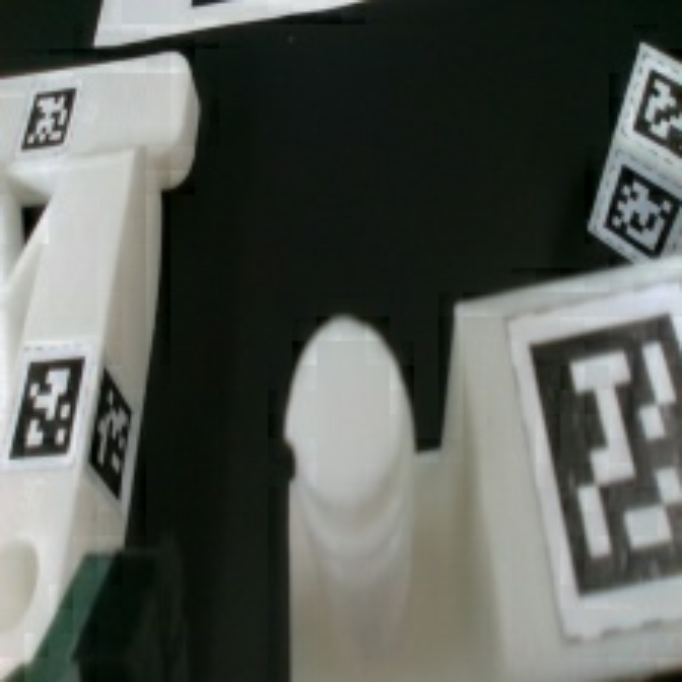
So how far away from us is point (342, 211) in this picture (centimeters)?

20.6 centimeters

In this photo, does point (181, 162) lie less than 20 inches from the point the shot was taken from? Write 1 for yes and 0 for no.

1

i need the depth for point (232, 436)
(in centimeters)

17.9 centimeters

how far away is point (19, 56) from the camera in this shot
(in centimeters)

26.0 centimeters

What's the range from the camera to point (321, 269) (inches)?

7.8 inches

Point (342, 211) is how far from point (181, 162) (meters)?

0.069 meters

